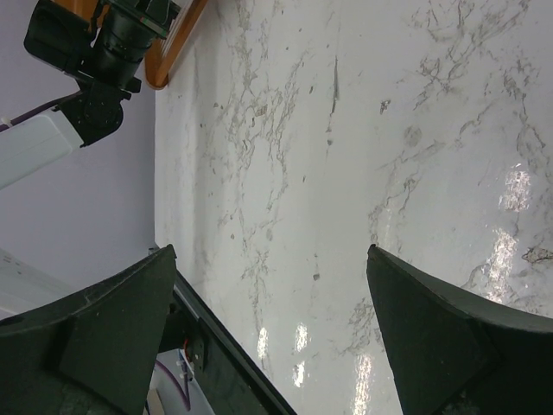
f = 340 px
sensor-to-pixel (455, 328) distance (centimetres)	7.6
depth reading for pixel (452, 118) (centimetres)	19.2
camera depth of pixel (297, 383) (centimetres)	33.9
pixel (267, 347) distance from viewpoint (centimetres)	38.6
